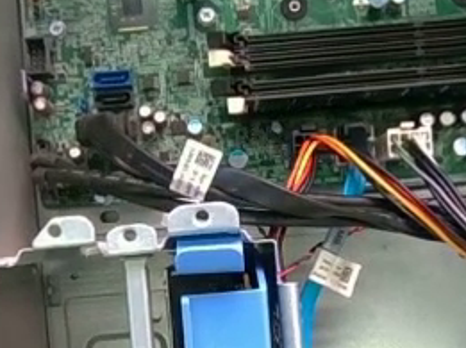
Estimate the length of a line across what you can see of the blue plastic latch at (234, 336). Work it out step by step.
True size: about 2.1 cm
Endpoints: (185, 341), (270, 333)
Size in the image = sqrt((270 - 185)^2 + (341 - 333)^2) = 85 px
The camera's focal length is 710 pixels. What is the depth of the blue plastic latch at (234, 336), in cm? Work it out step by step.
Depth = focal length * true size / size in the image = 710 * 2.1 / 85 = 17.5 cm
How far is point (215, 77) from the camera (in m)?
0.305
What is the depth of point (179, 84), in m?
0.309
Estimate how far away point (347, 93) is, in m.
0.287
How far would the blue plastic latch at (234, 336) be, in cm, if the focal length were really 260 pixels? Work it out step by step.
Depth = focal length * true size / size in the image = 260 * 2.1 / 85 = 6.4 cm
